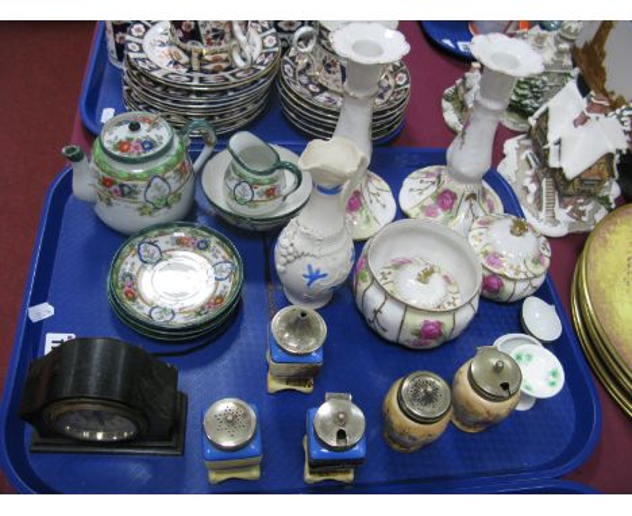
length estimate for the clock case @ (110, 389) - 0.120 meters.
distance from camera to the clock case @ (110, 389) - 0.674 meters.
